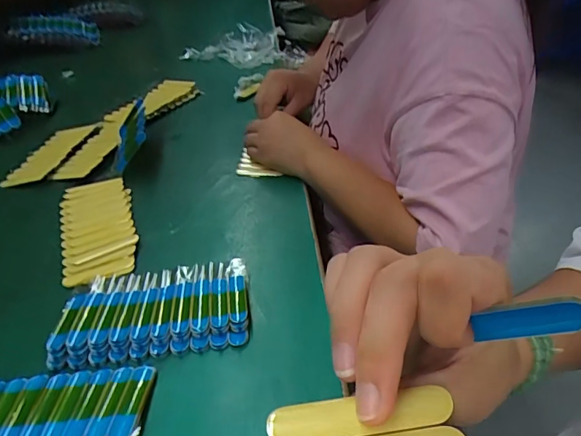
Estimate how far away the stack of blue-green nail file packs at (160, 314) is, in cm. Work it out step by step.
Endpoints: (47, 339), (250, 310)
Physical size ~ 17.9 cm
Size in the image = sqrt((250 - 47)**2 + (339 - 310)**2) = 205 px
Focal length ~ 440 px
Distance from the camera = focal length * physical size / size in the image = 440 * 17.9 / 205 = 38.4 cm
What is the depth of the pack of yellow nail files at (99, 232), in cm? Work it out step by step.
Endpoints: (92, 182), (92, 281)
Physical size ~ 10.7 cm
Size in the image = 281 - 182 = 99 px
Distance from the camera = focal length * physical size / size in the image = 440 * 10.7 / 99 = 47.6 cm
